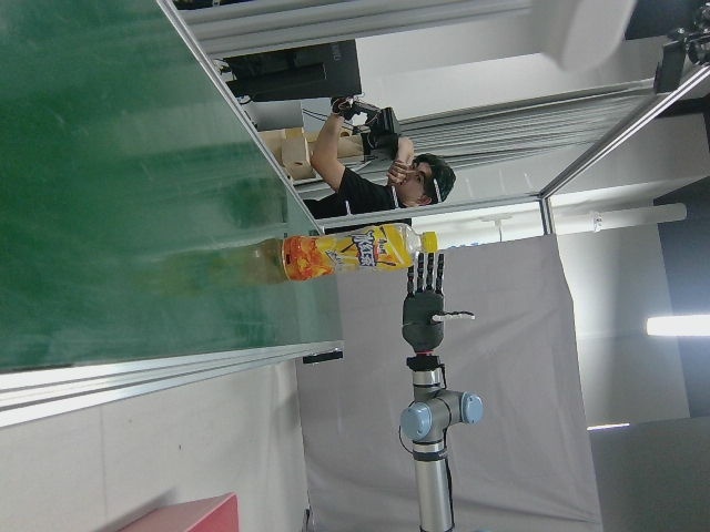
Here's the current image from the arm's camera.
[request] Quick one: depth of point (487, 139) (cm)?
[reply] 292.2 cm
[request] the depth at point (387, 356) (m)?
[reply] 1.684 m
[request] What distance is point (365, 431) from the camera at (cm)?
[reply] 165.8 cm
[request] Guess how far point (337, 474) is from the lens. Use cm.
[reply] 165.3 cm
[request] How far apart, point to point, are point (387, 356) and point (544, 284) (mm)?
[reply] 568 mm
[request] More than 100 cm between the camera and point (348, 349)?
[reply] yes
